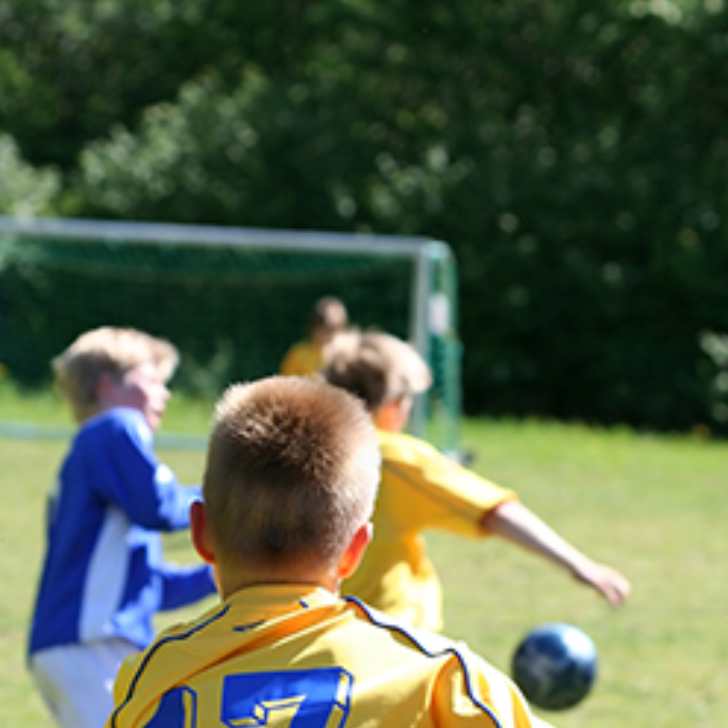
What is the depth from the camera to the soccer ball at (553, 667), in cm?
927.3
